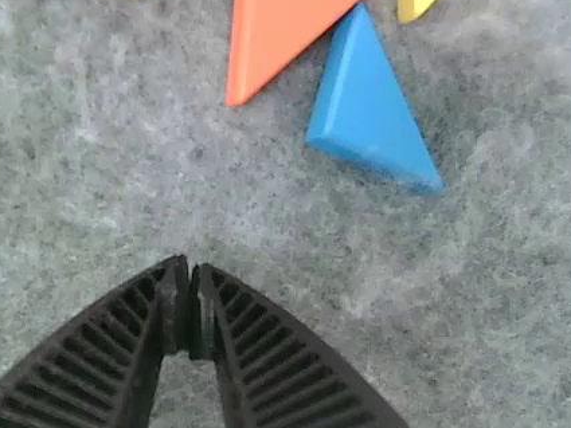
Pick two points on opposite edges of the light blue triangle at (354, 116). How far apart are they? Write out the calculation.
Physical size ≈ 2.4 cm
Endpoints: (306, 138), (403, 95)
Apparent size = sqrt((403 - 306)^2 + (138 - 95)^2) = 106 px
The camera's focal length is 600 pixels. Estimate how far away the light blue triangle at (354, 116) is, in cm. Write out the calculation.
Depth = focal length * physical size / apparent size = 600 * 2.4 / 106 = 13.6 cm
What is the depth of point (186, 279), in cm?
12.5
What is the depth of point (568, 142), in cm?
15.5
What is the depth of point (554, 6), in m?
0.154
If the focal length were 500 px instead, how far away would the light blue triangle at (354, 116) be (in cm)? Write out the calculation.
Depth = focal length * physical size / apparent size = 500 * 2.4 / 106 = 11.3 cm
